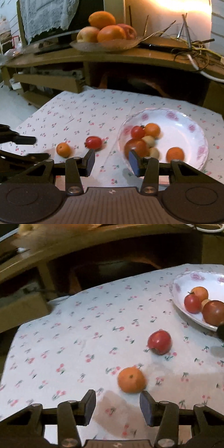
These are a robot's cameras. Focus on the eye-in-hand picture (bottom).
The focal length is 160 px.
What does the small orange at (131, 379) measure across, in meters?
0.030

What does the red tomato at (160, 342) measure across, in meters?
0.031

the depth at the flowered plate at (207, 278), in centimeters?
26.9

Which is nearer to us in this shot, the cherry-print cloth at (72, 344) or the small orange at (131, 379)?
small orange

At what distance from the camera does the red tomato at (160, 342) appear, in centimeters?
19.7

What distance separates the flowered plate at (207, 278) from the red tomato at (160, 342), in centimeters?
20.3

